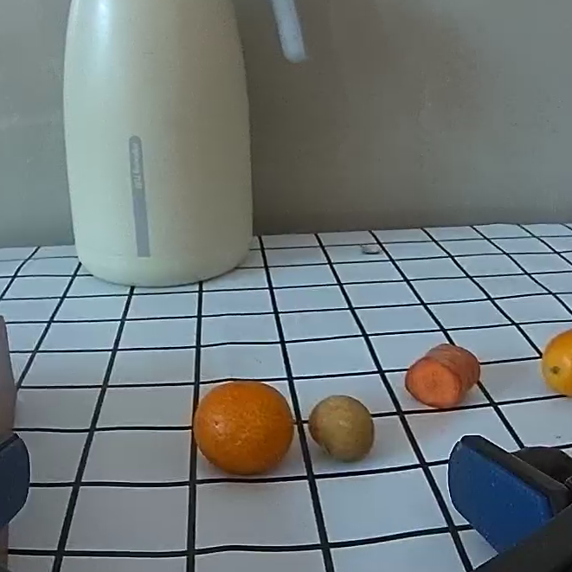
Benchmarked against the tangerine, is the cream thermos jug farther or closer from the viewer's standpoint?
farther

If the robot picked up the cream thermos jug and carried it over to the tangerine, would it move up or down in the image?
down

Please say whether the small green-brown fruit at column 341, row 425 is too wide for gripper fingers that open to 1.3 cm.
yes

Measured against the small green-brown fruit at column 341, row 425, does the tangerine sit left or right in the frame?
left

